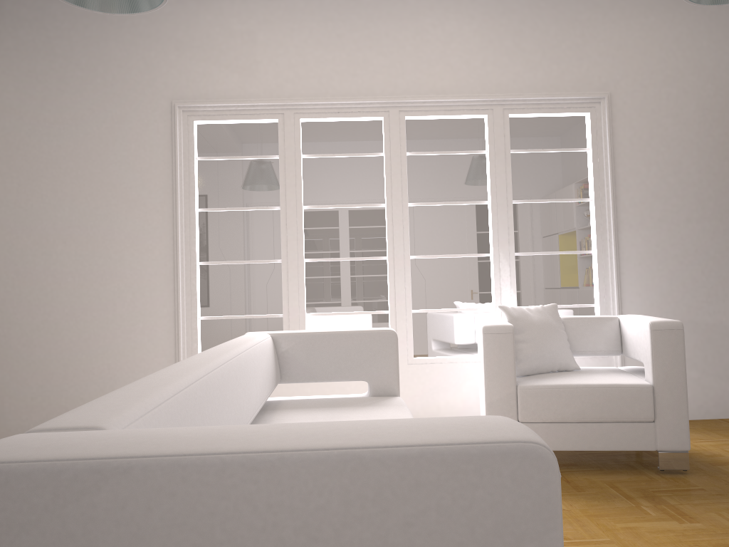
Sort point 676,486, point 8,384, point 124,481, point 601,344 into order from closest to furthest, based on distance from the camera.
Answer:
point 124,481 → point 676,486 → point 601,344 → point 8,384

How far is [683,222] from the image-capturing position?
485 cm

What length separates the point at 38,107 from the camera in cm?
472

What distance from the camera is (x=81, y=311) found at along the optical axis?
4.66 meters

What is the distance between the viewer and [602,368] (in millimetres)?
4106

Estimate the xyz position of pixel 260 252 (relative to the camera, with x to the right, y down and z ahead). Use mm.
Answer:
(-784, -59, 4776)

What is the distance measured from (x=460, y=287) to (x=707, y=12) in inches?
114

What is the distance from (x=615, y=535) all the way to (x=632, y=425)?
966mm

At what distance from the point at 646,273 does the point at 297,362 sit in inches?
118

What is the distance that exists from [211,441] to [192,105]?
14.0ft

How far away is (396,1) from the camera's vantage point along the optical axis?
15.9 feet

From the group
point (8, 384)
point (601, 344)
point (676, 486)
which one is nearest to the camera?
point (676, 486)

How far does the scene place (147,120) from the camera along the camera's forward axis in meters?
4.75

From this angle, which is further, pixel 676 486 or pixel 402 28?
pixel 402 28

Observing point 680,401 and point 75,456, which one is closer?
point 75,456

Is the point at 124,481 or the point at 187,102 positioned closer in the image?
the point at 124,481

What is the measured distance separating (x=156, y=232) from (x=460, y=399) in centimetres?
259

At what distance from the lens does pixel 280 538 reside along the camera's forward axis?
806 millimetres

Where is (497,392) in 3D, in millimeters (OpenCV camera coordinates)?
(752, 746, 3573)

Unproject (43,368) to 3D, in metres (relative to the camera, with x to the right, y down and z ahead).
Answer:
(-2.35, 0.79, 4.63)

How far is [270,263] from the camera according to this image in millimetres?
4776

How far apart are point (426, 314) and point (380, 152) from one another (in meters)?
1.29

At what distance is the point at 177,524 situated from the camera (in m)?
0.80
